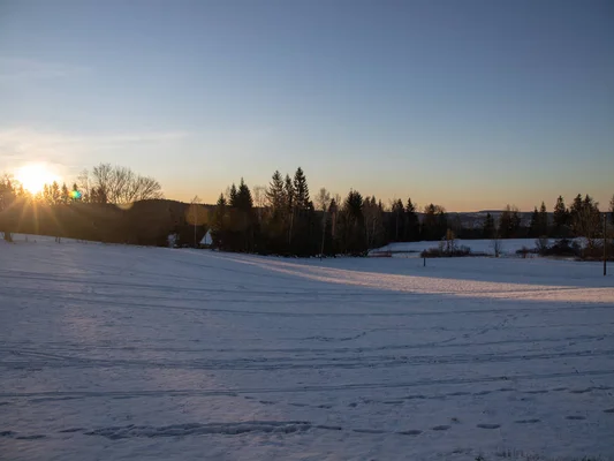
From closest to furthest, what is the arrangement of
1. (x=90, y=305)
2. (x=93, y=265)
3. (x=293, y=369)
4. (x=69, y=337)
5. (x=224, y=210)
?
(x=293, y=369)
(x=69, y=337)
(x=90, y=305)
(x=93, y=265)
(x=224, y=210)

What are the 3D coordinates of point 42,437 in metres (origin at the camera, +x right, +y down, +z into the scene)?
(-3.97, 3.10, 5.58)

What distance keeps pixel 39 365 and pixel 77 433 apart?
3.45 metres

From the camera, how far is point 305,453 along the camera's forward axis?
5.31 metres

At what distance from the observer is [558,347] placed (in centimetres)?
992

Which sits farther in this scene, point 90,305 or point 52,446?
point 90,305

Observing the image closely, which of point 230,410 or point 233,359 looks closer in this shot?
point 230,410

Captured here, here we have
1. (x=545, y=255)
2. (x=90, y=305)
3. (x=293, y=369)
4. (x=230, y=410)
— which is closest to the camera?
(x=230, y=410)

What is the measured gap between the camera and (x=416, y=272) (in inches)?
1423

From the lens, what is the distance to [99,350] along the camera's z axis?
9.36 metres

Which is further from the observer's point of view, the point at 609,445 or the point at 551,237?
the point at 551,237

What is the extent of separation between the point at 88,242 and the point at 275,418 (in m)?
42.4

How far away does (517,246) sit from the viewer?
6781 cm

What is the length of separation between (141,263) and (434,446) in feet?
85.1

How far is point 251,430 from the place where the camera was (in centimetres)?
587

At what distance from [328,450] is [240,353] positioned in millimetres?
4609

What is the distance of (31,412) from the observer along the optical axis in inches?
246

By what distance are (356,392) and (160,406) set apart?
11.9ft

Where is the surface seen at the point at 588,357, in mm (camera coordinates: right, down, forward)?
(7021, 3181, 9055)

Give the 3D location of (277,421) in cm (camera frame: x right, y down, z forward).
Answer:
(-50, 321, 619)

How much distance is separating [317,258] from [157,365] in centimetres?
4497

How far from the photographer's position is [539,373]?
8.10 meters

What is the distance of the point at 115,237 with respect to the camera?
164 ft
